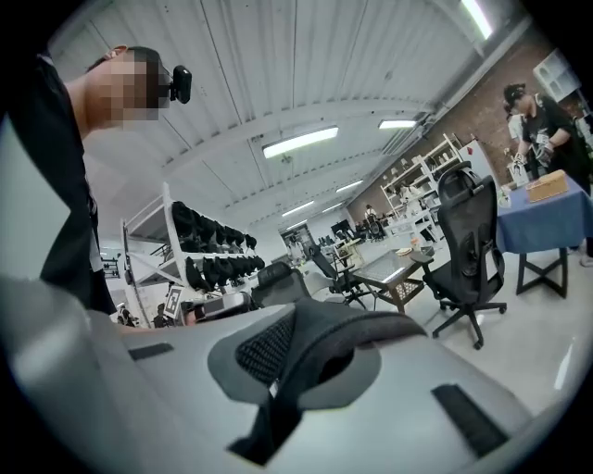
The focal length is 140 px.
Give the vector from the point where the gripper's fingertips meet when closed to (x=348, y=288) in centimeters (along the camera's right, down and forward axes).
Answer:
(68.7, 65.7, 166.9)

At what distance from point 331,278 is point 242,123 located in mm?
2435

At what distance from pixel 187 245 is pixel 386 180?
5.916 m

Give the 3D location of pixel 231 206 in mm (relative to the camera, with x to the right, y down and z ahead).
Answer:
(-1800, -785, 3441)

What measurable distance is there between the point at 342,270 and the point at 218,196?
9.540ft

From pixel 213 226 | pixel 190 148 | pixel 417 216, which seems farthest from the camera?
pixel 417 216

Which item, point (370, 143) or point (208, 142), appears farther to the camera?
point (370, 143)

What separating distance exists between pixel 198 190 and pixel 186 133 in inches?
48.80

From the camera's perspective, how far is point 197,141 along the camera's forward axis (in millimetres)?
1367

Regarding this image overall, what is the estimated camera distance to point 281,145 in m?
1.753

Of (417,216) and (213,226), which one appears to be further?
(417,216)

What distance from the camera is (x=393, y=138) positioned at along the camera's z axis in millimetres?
3109

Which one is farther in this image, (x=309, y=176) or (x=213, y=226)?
(x=309, y=176)

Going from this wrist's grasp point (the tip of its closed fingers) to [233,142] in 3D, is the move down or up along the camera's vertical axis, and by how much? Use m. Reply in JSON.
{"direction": "up", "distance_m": 1.264}

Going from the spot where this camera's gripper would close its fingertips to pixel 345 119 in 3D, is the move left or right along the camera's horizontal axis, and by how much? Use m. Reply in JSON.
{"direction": "right", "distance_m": 0.881}

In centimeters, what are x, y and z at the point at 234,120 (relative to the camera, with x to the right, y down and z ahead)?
(-82.1, -148.4, 138.5)

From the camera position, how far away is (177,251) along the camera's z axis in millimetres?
718

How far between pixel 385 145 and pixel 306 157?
2.894 metres

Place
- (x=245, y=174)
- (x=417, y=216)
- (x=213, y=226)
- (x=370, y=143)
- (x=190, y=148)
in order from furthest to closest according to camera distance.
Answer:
1. (x=370, y=143)
2. (x=245, y=174)
3. (x=417, y=216)
4. (x=190, y=148)
5. (x=213, y=226)

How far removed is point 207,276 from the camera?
868 mm

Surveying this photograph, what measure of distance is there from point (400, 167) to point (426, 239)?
2.857 meters

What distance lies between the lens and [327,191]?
16.486 feet

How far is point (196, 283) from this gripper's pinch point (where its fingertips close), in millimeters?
916

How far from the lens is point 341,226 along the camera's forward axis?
5.378 m

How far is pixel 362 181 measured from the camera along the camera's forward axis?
5.024m

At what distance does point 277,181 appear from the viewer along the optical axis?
3451 millimetres

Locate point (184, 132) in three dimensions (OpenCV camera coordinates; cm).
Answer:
(-136.7, -124.3, 115.0)
